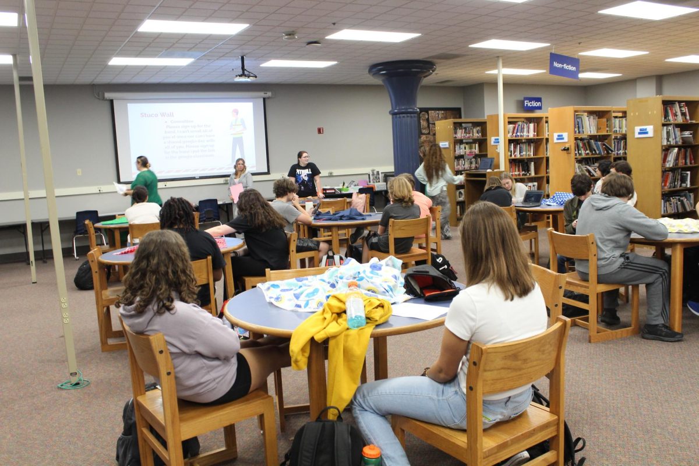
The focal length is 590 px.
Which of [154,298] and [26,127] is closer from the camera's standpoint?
[154,298]

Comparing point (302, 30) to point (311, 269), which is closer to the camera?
point (311, 269)

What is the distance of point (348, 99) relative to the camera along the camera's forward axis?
40.0 feet

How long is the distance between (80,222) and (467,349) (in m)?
8.85

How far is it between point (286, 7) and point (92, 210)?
18.4 feet

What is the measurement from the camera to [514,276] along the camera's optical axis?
203 centimetres

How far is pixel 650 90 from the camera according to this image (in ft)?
44.8

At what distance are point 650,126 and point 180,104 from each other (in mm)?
7690

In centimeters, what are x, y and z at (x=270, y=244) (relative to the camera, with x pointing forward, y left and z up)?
(473, 63, -9)

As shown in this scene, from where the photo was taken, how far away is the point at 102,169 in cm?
1015

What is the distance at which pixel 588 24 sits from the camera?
7.62 meters

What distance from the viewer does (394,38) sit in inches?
306

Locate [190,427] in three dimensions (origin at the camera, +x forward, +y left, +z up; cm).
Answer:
(218, 58, -71)

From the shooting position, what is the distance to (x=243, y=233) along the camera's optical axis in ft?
15.6

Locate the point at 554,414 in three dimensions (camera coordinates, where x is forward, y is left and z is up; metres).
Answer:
(2.16, -0.75, -0.66)

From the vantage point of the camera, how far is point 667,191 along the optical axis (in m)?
8.87

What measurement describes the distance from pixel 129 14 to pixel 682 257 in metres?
5.34

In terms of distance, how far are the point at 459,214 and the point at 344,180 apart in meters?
2.47

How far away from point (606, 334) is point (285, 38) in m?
4.99

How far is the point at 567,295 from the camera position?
4.70 metres

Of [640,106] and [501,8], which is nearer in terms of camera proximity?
[501,8]

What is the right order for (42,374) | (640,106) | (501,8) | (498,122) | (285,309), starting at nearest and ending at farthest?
1. (285,309)
2. (42,374)
3. (501,8)
4. (640,106)
5. (498,122)

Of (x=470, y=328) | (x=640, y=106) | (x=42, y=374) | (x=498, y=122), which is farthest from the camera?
(x=498, y=122)
